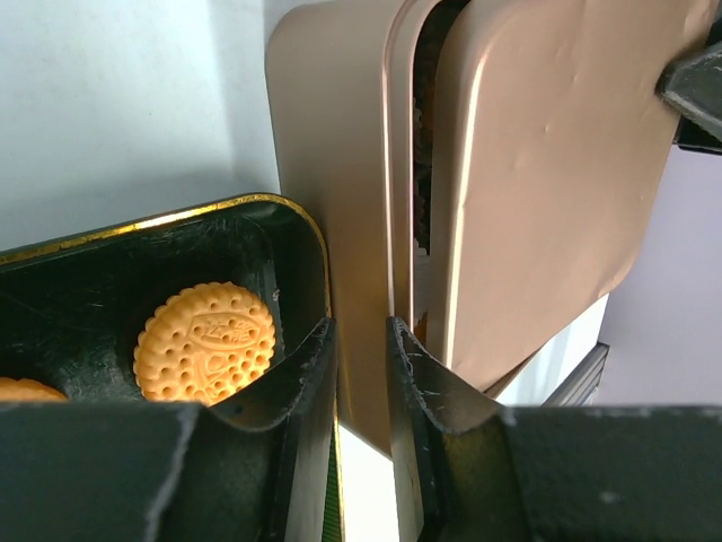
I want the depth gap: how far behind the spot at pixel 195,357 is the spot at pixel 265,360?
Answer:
0.9 inches
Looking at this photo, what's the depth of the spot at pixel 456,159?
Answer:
5.0 inches
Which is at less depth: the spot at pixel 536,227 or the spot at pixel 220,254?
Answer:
The spot at pixel 220,254
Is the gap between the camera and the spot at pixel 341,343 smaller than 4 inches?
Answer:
Nope
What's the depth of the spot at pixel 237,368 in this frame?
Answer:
6.2 inches
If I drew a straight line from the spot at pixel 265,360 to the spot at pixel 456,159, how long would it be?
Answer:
3.9 inches
